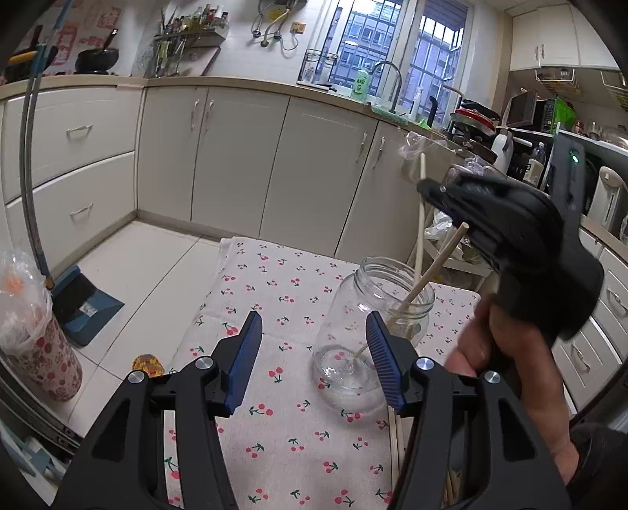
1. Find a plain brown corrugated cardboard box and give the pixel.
I can't see the plain brown corrugated cardboard box here.
2. The cherry-print tablecloth at <275, 432> — depth in inches?
6.1 inches.
